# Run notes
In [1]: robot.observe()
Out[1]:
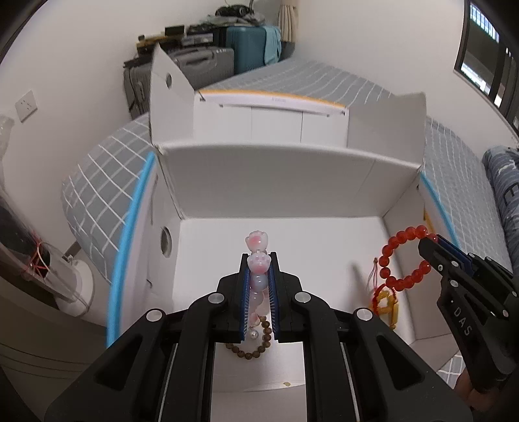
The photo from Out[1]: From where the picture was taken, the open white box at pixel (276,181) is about 0.220 m away.
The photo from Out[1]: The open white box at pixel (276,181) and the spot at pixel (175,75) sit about 0.201 m from each other.
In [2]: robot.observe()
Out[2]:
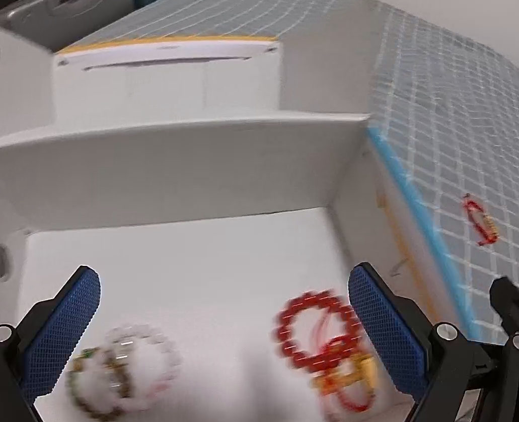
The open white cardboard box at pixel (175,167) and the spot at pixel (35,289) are 0.179 m apart.
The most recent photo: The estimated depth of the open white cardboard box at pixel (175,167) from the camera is 0.238 m.
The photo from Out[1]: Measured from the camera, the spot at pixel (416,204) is 0.217 m away.
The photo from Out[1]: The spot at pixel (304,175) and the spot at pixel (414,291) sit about 0.237 m from each other.
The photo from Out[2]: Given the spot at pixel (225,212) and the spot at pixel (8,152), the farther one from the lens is the spot at pixel (225,212).
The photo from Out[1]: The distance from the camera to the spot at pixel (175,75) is 0.204 m.
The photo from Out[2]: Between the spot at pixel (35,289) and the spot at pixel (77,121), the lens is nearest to the spot at pixel (35,289).
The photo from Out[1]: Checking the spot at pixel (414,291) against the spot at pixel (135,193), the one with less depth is the spot at pixel (135,193).
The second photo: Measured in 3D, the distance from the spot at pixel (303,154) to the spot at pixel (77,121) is 0.322 m.
